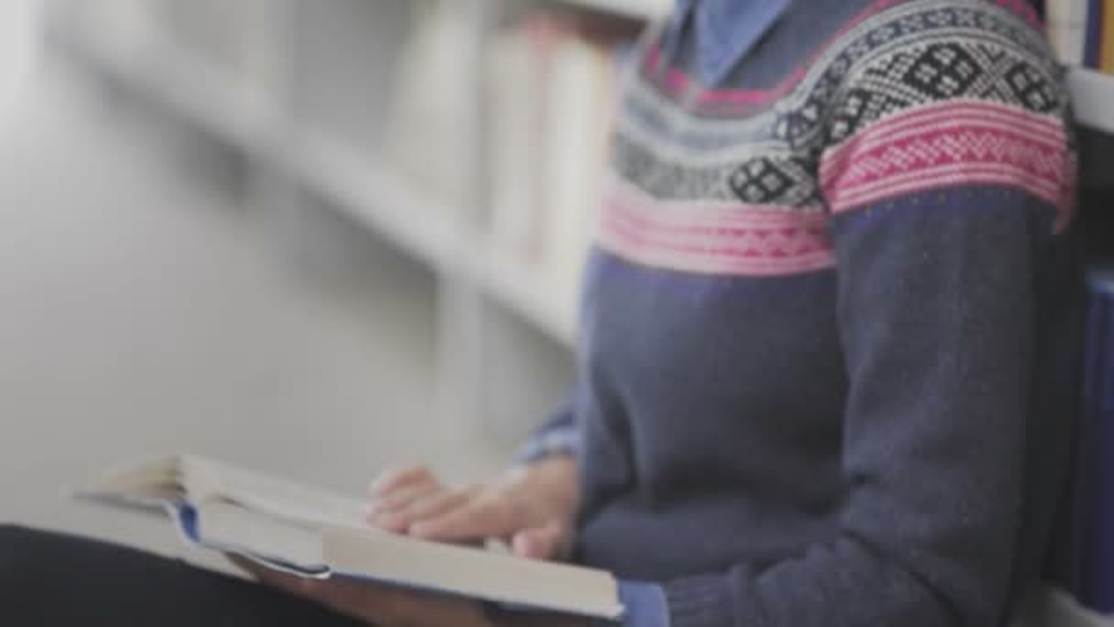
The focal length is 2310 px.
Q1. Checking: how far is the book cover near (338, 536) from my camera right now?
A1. Around 3.9 ft

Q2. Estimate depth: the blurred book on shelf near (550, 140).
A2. Around 7.2 ft

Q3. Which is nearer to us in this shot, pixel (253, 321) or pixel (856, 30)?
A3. Pixel (856, 30)

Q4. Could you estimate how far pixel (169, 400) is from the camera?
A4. Around 8.2 ft

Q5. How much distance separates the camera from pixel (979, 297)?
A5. Around 3.8 ft

